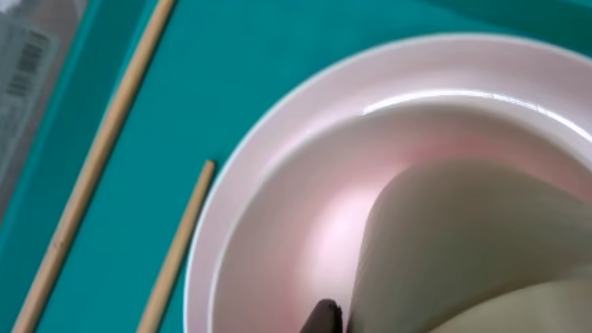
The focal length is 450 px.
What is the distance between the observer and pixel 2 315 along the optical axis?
0.212 m

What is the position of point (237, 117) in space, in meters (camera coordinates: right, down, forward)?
(-0.024, -0.021, 0.194)

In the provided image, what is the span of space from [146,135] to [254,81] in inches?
2.12

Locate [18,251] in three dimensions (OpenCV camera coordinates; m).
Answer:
(-0.120, 0.037, 0.209)

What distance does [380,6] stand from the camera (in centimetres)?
18.3

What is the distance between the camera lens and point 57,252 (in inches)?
8.29

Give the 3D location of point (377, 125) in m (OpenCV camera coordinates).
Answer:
(0.030, -0.015, 0.159)

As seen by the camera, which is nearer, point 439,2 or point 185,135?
point 439,2

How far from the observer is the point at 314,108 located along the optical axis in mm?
156

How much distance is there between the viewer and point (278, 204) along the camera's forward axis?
16.3cm

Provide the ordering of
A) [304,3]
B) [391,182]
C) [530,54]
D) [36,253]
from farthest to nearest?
[36,253]
[304,3]
[391,182]
[530,54]

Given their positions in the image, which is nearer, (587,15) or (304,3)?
(587,15)

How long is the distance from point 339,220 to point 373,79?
5.5 centimetres

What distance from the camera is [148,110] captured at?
8.11 inches

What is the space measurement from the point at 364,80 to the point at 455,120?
0.035 meters

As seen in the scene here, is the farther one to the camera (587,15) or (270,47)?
(270,47)

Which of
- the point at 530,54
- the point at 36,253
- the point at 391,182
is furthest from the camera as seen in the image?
the point at 36,253

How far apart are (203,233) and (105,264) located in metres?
0.074

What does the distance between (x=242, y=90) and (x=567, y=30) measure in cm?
13.0

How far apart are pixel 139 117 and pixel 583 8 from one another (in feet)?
0.604

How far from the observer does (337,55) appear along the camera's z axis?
0.186m

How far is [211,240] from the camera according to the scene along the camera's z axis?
0.159 metres

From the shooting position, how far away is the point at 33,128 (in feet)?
0.664
